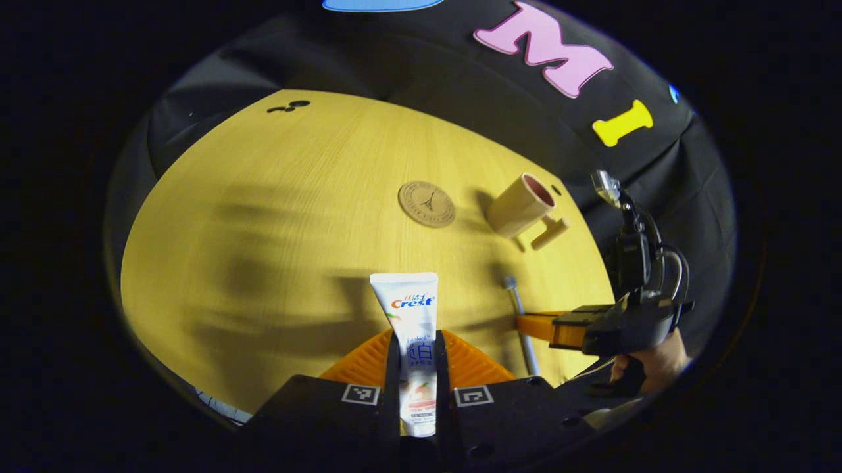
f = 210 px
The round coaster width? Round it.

10 cm

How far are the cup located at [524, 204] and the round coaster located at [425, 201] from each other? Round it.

15 cm

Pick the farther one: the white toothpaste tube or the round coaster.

the round coaster

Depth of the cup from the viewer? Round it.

28 cm

